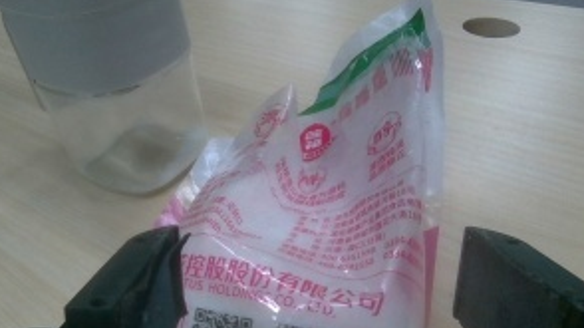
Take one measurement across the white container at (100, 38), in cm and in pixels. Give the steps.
Physical span ≈ 8.7 cm
Edges: (40, 101), (185, 27)
Apparent span = √((185 − 40)² + (101 − 27)²) = 163 px
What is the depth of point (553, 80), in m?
0.315
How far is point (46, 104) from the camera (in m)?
0.229
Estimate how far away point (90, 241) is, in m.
0.228
